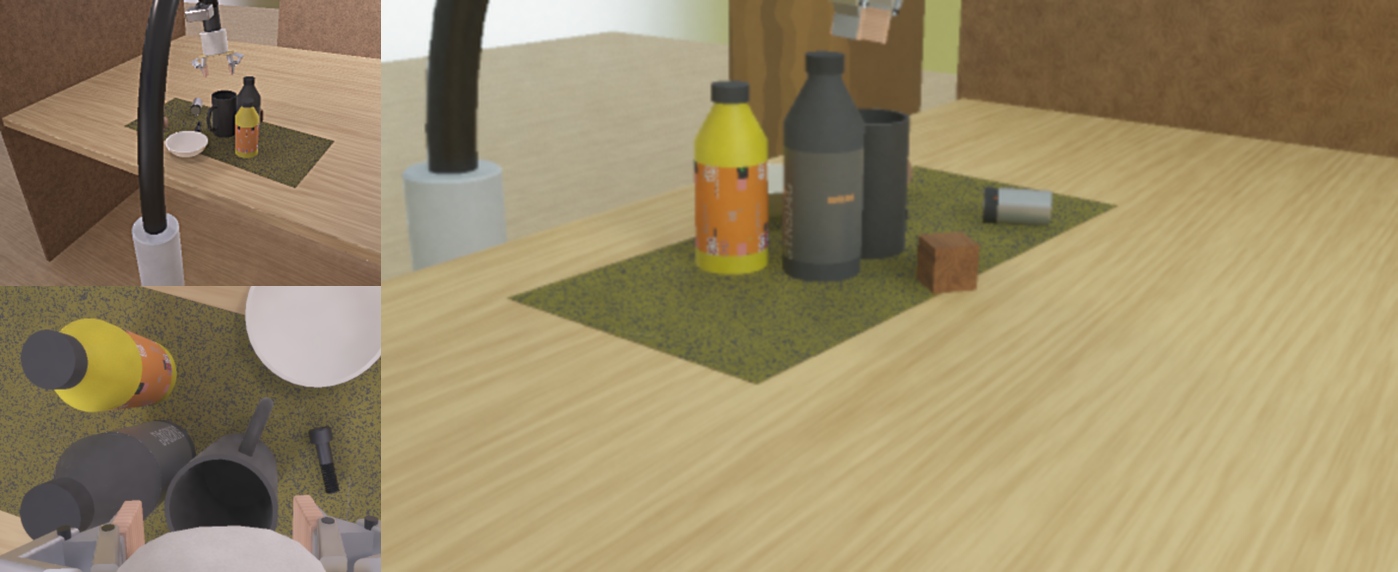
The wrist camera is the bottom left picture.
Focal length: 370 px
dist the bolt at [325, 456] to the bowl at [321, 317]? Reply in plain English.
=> The bowl at [321, 317] lies at a distance from the bolt at [325, 456] of about 113 mm.
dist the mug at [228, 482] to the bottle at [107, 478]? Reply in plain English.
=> The bottle at [107, 478] lies at a distance from the mug at [228, 482] of about 149 mm.
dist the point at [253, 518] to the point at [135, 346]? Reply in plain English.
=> The point at [135, 346] lies at a distance from the point at [253, 518] of about 151 mm.
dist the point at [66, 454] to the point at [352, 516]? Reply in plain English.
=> The point at [352, 516] lies at a distance from the point at [66, 454] of about 234 mm.
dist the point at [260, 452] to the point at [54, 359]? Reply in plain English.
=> The point at [54, 359] lies at a distance from the point at [260, 452] of about 147 mm.
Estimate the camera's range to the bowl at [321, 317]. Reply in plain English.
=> The distance between the camera and the bowl at [321, 317] comes out to 296 mm.
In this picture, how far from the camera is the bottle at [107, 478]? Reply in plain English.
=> From the lens, the bottle at [107, 478] is about 200 mm away.
